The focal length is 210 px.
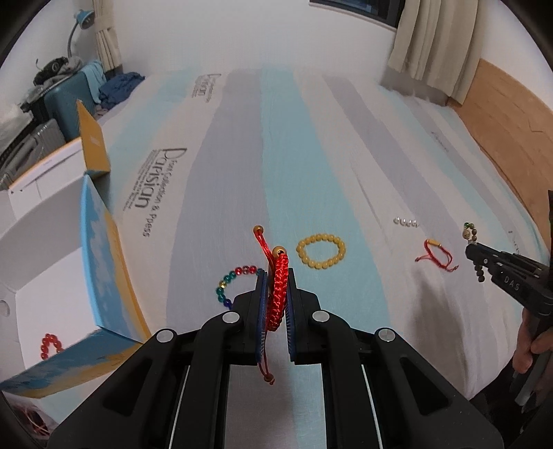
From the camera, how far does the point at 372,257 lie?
0.301m

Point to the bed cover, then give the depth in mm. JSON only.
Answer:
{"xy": [242, 155], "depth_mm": 433}

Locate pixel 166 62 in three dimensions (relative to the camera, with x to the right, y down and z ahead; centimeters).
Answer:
(-54.4, -82.4, 72.2)

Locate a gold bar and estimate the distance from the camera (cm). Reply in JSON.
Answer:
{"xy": [436, 254], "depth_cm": 30.9}

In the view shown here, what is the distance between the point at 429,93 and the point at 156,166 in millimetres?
1535

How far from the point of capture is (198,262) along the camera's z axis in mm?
272

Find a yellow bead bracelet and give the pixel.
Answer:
[321,255]

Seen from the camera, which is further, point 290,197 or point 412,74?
point 412,74

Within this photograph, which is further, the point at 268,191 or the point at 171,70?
the point at 171,70

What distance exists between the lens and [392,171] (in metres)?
0.460

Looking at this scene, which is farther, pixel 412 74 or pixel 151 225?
pixel 412 74

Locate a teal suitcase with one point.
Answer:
[66, 100]

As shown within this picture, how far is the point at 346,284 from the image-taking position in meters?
0.273

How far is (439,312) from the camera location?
24.4 cm

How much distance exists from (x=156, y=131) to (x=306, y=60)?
81.3cm

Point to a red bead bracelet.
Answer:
[49,345]

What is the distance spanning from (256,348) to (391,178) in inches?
19.49

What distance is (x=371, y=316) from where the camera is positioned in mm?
246

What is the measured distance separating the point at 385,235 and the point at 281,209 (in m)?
0.185

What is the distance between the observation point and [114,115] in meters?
0.579

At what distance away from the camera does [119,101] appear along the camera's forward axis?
2.100 ft

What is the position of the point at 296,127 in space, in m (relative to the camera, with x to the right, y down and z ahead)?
(0.059, -0.275, 0.541)

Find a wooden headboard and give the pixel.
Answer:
(512, 114)
